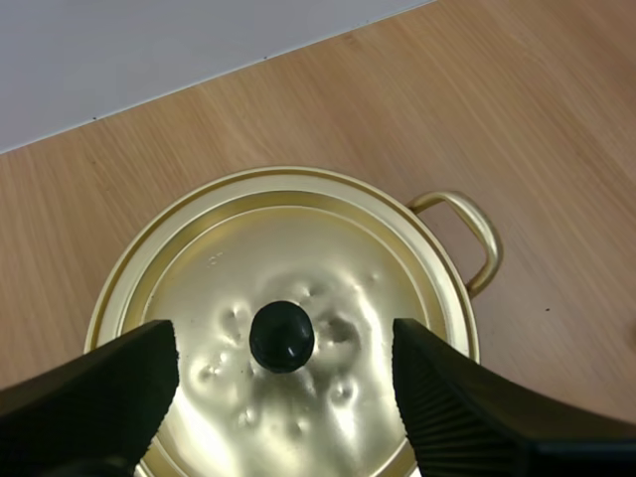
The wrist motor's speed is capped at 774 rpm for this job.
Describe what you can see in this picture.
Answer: A gold-coloured metal pot with a lid sits on a wooden surface, seen from above. Two dark gripper fingers reach in from the bottom corners, on either side of the middle of the lid. A plain grey area fills the top left corner.
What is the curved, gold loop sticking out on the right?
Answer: It is a handle of the pot.
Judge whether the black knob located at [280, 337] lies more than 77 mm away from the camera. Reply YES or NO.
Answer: YES.
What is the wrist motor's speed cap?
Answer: 774 rpm
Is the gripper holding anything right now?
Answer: No, its fingers are open and don't appear to be holding anything.
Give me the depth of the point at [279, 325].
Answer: About 158 mm.
